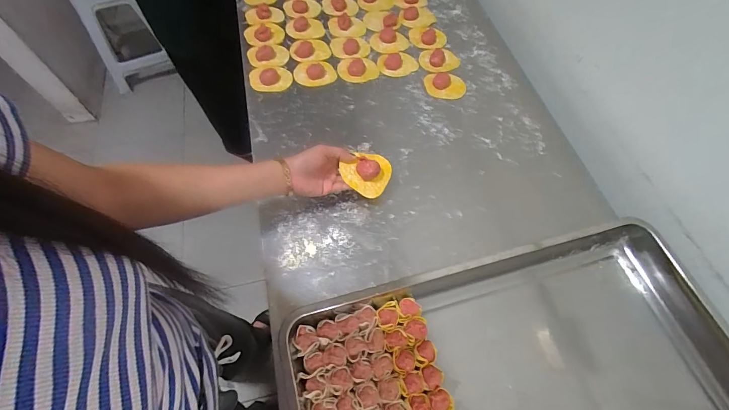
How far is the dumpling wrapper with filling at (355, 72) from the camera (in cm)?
74.8
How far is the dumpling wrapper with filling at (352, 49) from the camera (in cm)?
78.5
